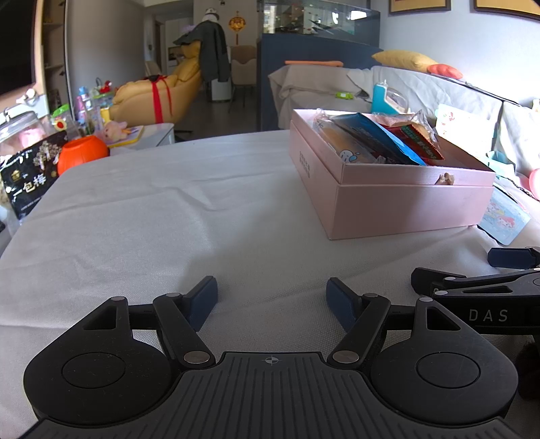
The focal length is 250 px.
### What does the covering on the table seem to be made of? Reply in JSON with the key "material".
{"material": "fabric"}

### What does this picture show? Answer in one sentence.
A black gripper reaches over a table covered with a grey cloth, where a pink box holds some packets, with a furnished room behind it.

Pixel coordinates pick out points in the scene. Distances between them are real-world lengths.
### How far would I have to move to get from the spot at (100, 61) to the spot at (313, 330) in a straight line? A rough figure will do. Write numbers in words.
Three hundred ninety-eight centimetres

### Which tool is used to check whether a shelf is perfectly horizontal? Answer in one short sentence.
A spirit level is used to check that.

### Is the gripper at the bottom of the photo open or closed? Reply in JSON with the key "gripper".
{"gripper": "open"}

### The spot at (381, 135) to the orange pumpkin pot at (81, 157), how far? A rough figure will do. Write numbers in words.
Sixty centimetres

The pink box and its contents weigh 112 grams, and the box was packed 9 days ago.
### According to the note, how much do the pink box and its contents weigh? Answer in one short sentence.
They weigh 112 grams.

